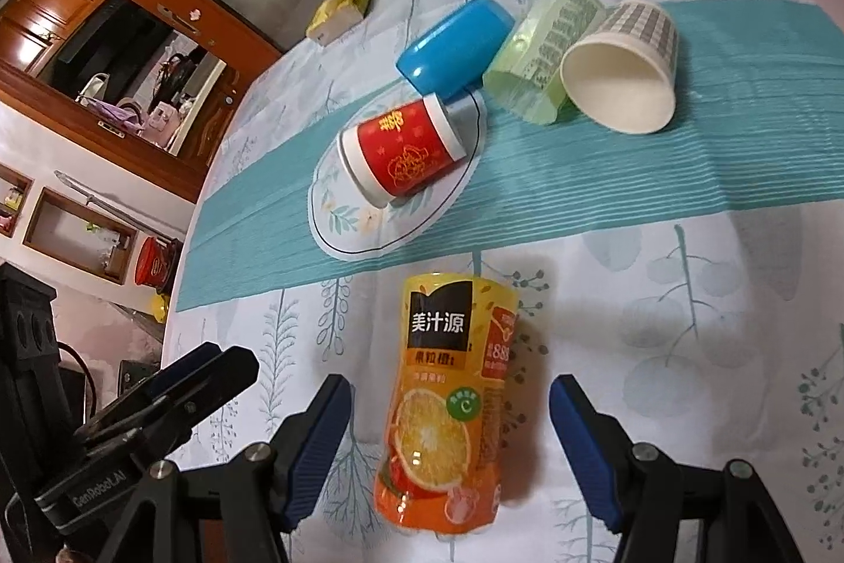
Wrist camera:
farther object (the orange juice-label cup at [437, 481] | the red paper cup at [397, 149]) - The red paper cup.
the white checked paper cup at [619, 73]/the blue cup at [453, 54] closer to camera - The white checked paper cup.
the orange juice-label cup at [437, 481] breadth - 2.0 in.
